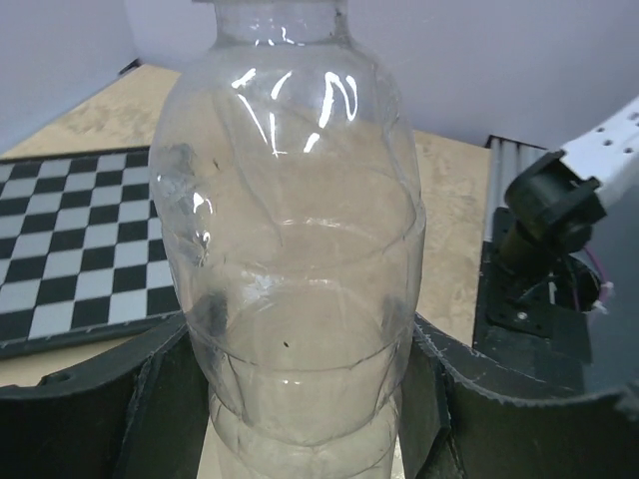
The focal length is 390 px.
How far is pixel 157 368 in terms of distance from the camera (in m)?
0.088

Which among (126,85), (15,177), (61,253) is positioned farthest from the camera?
(126,85)

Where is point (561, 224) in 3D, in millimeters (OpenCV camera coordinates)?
(230, -18, 377)

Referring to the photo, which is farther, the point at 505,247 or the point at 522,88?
the point at 522,88

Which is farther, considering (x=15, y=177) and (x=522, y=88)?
(x=522, y=88)

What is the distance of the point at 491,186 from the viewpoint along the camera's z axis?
0.605 meters

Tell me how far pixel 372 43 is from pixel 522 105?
26.8 cm

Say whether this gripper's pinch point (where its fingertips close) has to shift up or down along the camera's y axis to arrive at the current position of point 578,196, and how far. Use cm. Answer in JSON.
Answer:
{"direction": "up", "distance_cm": 6.8}

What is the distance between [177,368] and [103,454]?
33mm

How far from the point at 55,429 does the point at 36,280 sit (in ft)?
1.460

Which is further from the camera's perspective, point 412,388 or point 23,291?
point 23,291

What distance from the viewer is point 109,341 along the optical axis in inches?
15.20

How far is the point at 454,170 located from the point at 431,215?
12.1 cm

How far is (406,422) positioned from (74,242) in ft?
1.516

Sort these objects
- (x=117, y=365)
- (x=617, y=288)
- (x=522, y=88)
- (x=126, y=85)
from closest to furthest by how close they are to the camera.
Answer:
(x=117, y=365), (x=617, y=288), (x=522, y=88), (x=126, y=85)

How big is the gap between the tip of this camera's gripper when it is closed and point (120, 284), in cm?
34.0

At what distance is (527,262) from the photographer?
17.65 inches

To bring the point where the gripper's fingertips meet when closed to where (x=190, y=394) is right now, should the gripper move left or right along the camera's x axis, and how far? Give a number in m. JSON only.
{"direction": "left", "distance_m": 0.030}

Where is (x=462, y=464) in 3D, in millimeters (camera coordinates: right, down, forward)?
(24, 39, 67)

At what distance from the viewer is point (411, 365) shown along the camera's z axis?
0.104 m

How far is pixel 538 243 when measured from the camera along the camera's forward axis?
0.416m

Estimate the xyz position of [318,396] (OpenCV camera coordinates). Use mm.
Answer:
(-1, 29, 73)

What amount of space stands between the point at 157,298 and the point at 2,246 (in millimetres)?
198

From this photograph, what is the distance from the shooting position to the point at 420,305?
45.0 centimetres

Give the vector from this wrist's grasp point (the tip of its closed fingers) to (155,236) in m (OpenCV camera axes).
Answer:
(-0.195, -0.032, 0.313)

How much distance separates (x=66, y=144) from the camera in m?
0.599

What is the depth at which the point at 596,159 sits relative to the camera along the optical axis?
363 mm
